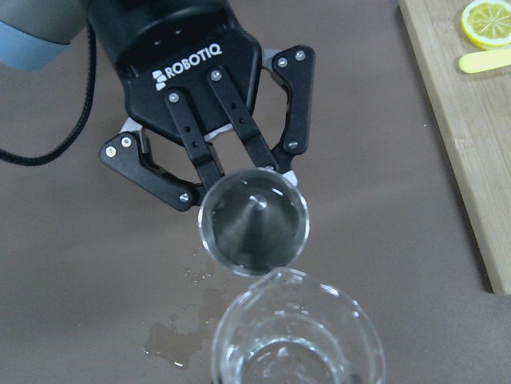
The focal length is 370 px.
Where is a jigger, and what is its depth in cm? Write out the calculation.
Position in the image: (252, 214)
Endpoints: (202, 240), (305, 203)
Apparent size = sqrt((305 - 202)^2 + (240 - 203)^2) = 109 px
Real size ≈ 4.9 cm
Distance from the camera = focal length * real size / apparent size = 370 * 4.9 / 109 = 16.6 cm
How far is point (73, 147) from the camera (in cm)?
41.1
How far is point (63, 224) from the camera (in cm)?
39.0
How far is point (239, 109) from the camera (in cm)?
19.7
